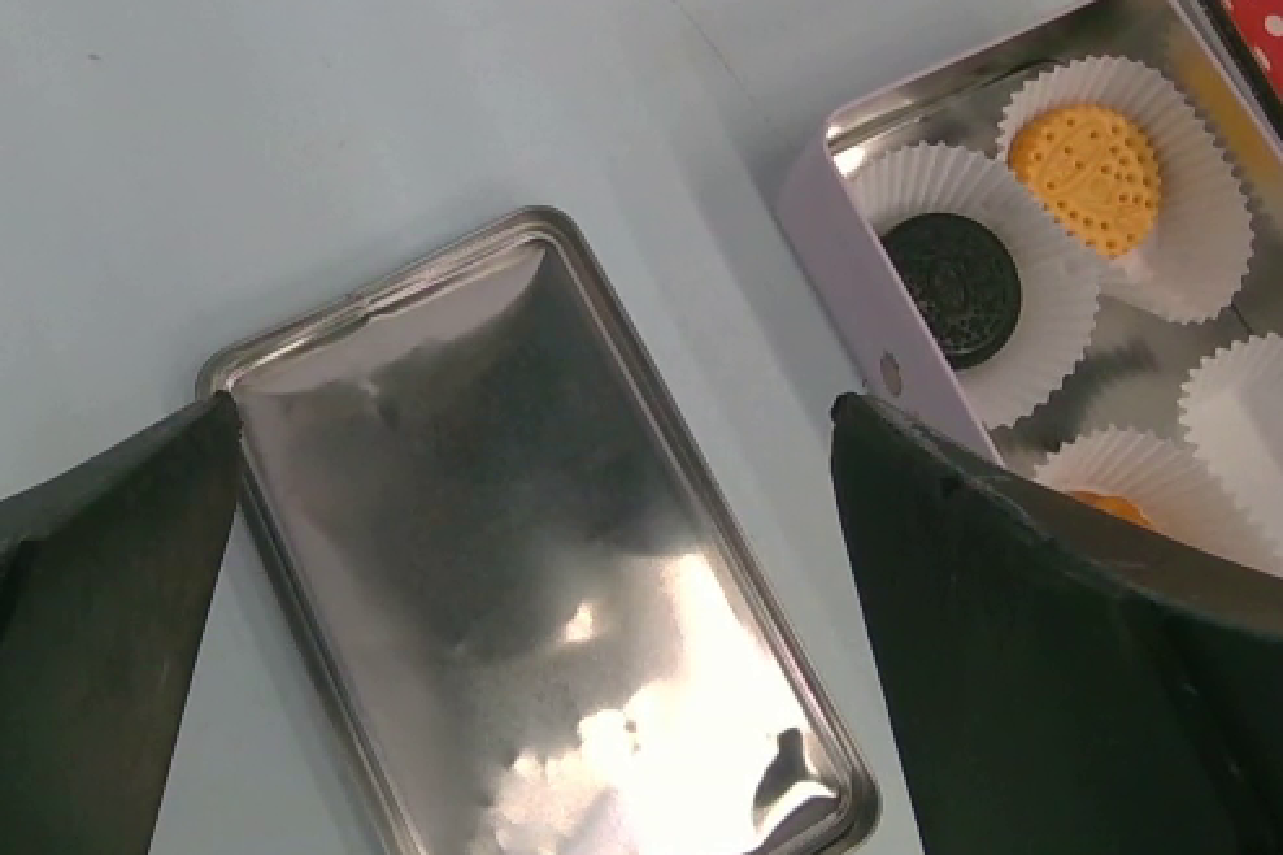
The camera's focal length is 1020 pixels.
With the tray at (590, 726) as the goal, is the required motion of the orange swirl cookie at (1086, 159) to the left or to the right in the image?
Left
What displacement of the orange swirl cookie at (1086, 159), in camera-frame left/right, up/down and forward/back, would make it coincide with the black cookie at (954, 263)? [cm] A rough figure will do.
Left 4 cm, down 3 cm, back 0 cm
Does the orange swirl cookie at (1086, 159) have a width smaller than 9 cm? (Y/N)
Y
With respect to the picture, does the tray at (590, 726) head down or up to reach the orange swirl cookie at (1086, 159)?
Up
